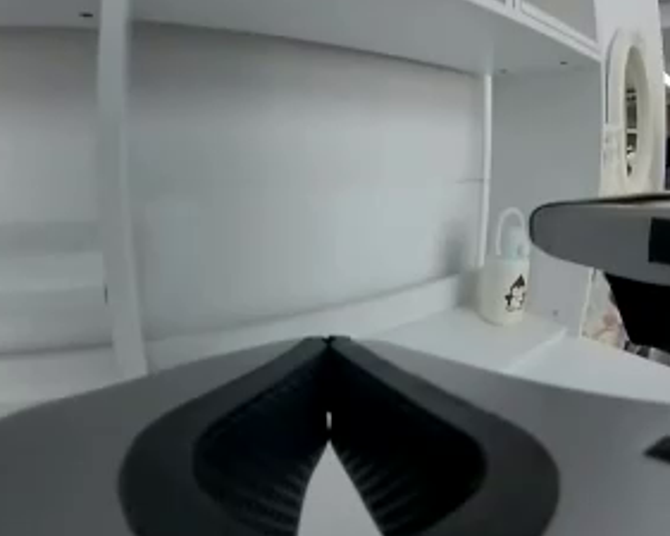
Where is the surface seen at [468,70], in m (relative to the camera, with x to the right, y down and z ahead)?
(0.259, -0.360, 0.586)

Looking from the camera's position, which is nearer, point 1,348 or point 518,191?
point 1,348

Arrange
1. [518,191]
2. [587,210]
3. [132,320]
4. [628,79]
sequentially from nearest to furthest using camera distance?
[587,210] → [132,320] → [518,191] → [628,79]

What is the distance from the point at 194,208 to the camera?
1.490 feet

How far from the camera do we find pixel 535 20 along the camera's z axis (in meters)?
0.35

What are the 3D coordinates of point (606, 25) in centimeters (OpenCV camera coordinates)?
(107.6, -85.7, 98.6)

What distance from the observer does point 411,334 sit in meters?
0.67

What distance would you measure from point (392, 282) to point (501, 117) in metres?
0.40

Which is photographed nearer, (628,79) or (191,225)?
(191,225)

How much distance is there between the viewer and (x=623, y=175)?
3.526 feet

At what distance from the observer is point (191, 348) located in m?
0.49

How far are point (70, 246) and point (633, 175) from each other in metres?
1.95

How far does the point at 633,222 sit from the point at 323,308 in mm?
511

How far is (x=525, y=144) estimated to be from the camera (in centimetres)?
62.8

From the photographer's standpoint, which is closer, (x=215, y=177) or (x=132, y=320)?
(x=132, y=320)

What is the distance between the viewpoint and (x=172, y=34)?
1.186 ft

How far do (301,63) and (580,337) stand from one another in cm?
71.4

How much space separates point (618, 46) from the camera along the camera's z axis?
986 mm

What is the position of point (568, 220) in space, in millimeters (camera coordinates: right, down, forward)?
(108, -17, 151)

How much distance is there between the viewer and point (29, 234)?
0.35 meters

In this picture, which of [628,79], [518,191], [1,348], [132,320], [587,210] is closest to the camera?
[587,210]

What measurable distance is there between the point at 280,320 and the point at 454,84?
0.55m

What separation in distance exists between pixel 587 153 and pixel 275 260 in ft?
1.82
